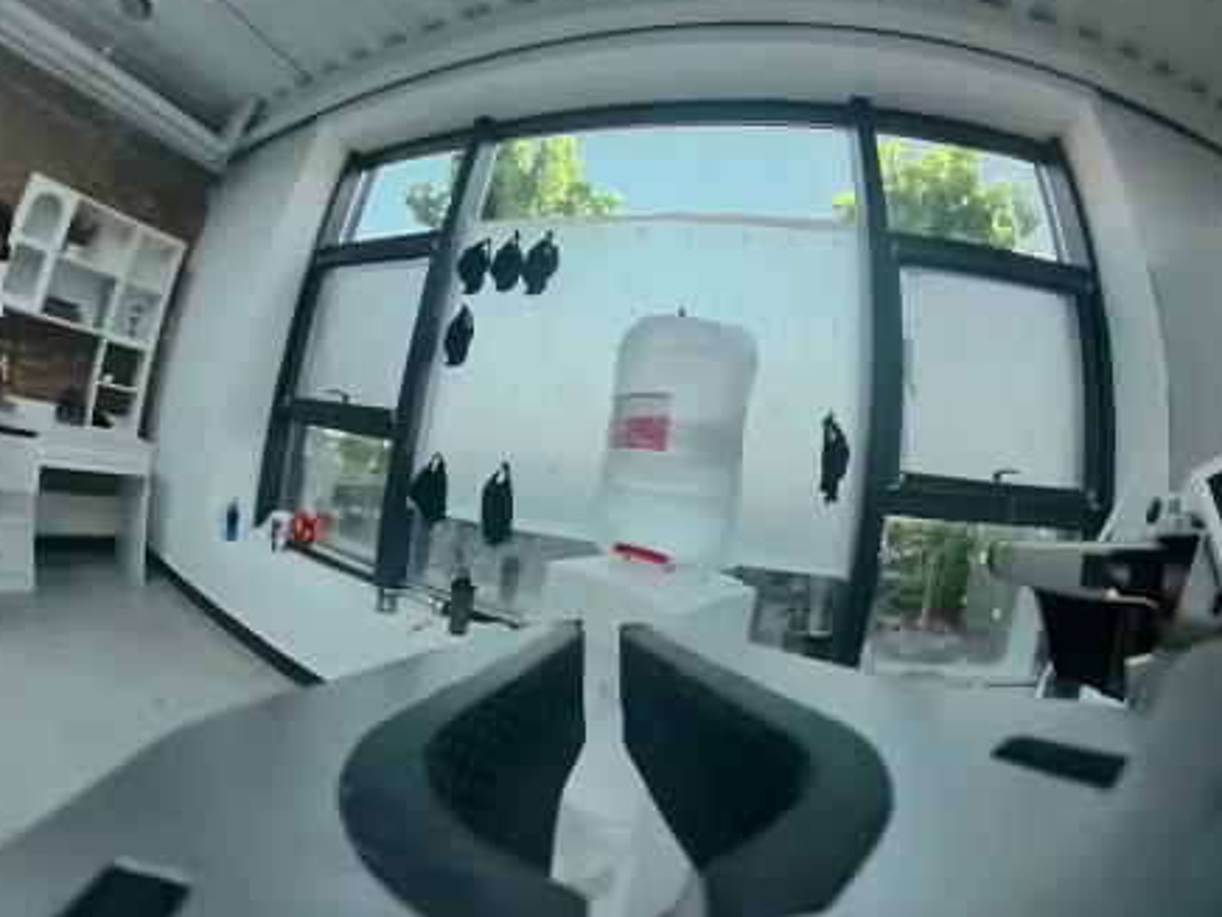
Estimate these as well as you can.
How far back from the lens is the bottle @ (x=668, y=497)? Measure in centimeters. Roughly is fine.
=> About 68 cm.
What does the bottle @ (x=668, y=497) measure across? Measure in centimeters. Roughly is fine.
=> About 23 cm.
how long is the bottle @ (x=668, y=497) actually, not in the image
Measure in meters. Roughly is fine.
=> About 0.42 m.
